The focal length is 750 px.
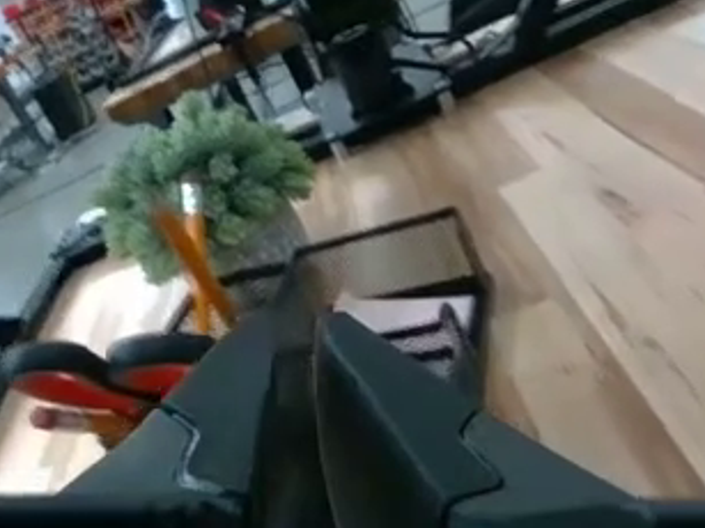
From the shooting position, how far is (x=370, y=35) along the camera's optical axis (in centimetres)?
69.8

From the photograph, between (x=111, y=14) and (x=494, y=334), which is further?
(x=111, y=14)

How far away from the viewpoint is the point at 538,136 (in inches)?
23.02

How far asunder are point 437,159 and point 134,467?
0.58 m

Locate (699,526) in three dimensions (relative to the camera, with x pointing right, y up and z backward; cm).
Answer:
(1.6, -1.2, -3.8)

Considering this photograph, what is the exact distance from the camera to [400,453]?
6.9 centimetres

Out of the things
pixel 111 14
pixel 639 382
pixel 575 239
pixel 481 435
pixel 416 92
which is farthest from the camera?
pixel 111 14

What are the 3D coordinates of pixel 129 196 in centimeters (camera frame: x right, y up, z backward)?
(-15.0, 4.6, -48.6)

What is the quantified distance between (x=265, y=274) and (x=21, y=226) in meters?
4.90

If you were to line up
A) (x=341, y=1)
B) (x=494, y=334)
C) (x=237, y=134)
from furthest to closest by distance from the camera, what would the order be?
(x=341, y=1), (x=237, y=134), (x=494, y=334)

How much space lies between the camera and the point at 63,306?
0.70m

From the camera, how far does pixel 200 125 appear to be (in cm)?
49.1

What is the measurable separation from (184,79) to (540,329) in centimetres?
148.6

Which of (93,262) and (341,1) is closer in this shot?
(341,1)

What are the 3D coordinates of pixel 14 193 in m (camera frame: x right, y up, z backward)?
(-2.526, 0.520, -5.264)

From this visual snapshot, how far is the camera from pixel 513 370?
0.38 meters

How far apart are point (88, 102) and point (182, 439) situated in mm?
5853

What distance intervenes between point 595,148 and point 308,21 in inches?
11.20

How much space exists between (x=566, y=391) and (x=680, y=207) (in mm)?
146

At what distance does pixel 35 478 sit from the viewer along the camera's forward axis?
0.46m

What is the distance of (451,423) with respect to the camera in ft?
0.24

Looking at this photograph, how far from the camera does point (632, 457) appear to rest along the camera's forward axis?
0.31 m
